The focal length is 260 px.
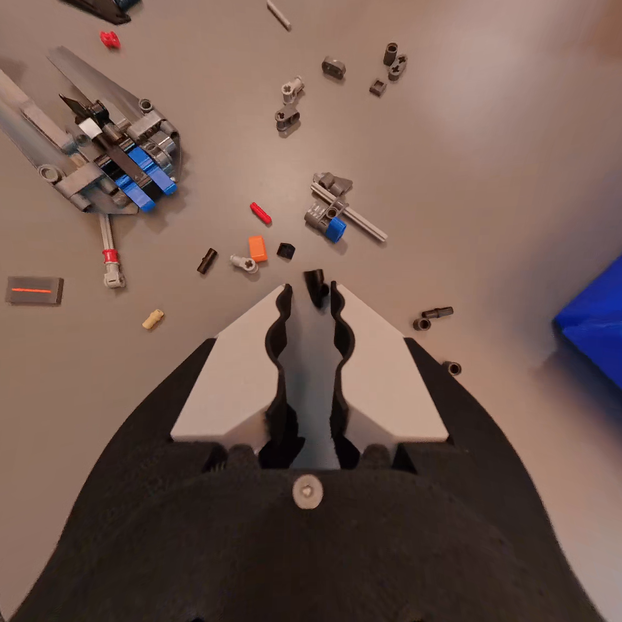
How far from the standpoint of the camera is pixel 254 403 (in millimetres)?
71

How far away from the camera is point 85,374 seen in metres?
0.156

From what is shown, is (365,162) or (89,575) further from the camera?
(365,162)

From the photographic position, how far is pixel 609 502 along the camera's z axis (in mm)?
139

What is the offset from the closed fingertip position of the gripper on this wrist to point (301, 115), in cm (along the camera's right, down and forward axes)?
(-0.7, -11.1, 1.6)

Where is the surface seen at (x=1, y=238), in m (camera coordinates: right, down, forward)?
(-0.197, -0.046, 0.166)

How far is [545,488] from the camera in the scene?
14.1cm

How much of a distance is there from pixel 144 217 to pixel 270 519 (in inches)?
7.15

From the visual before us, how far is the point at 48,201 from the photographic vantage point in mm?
168

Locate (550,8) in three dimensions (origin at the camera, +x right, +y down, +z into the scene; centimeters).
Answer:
(15.4, -19.5, 16.8)

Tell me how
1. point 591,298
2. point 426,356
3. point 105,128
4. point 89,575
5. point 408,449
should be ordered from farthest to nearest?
point 105,128 → point 591,298 → point 426,356 → point 408,449 → point 89,575

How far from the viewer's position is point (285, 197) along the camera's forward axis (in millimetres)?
163

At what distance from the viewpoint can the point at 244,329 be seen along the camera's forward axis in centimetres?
9.7

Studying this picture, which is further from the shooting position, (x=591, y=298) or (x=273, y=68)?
(x=273, y=68)

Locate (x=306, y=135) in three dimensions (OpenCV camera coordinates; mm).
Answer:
(-3, -112, 167)

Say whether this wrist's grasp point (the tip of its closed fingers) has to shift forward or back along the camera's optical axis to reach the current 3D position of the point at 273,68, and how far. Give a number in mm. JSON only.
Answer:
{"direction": "forward", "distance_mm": 19}

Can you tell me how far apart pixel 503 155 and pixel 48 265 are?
29.1cm

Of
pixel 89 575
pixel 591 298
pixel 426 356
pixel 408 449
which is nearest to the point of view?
pixel 89 575

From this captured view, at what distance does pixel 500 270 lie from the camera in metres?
0.154

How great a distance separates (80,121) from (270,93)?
11.8cm

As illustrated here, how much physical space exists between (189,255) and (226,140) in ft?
0.259

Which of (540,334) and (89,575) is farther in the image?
(540,334)

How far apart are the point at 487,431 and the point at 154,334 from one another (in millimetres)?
167

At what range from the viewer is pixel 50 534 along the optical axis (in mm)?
147

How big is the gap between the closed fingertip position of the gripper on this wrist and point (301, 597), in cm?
12.8

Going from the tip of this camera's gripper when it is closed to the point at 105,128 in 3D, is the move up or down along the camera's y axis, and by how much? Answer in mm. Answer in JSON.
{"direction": "up", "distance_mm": 93}

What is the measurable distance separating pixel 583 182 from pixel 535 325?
9.2 cm
